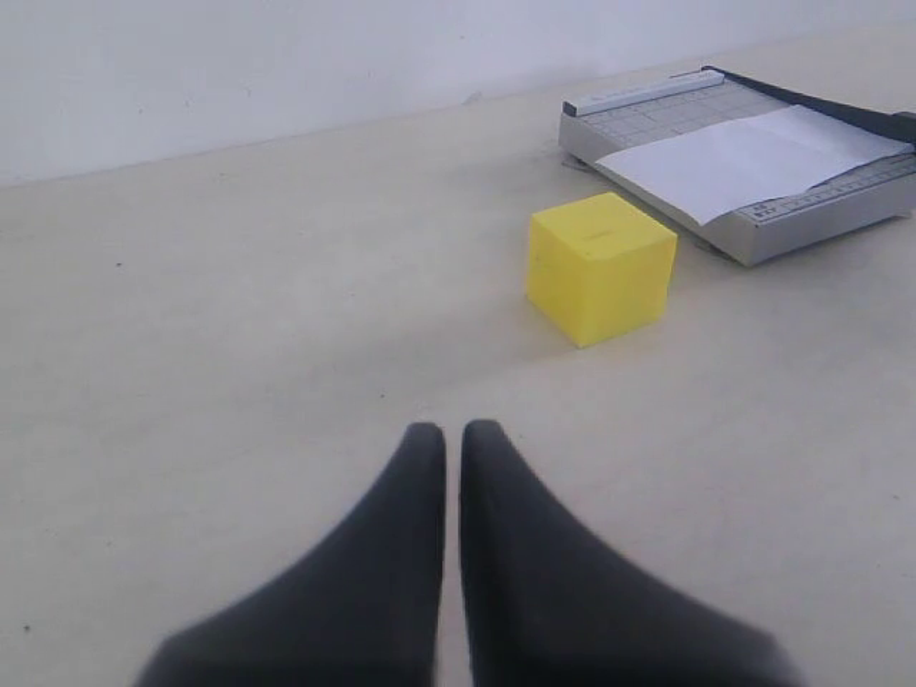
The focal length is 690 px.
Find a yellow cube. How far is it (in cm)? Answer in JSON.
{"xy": [598, 256], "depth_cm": 36.9}
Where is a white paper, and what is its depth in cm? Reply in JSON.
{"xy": [713, 171], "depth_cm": 49.8}
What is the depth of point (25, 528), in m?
0.309
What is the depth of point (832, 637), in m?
0.266
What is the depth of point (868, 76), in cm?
75.6
